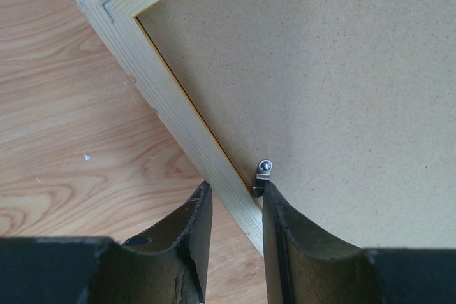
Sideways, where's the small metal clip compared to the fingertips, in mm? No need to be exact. right: 15 millimeters
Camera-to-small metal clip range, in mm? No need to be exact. 157 millimeters
